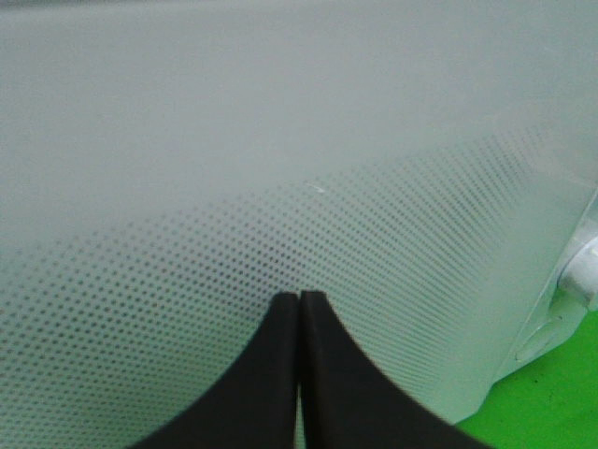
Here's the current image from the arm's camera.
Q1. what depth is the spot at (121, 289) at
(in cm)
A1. Maybe 11.3 centimeters.

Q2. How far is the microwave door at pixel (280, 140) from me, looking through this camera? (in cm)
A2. Approximately 12.1 centimeters.

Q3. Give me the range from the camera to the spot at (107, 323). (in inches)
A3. About 4.5 inches.

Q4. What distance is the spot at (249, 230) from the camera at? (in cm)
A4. 12.7 centimeters.

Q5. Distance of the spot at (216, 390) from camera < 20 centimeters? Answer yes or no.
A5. yes

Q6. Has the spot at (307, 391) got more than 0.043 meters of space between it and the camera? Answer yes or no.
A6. yes

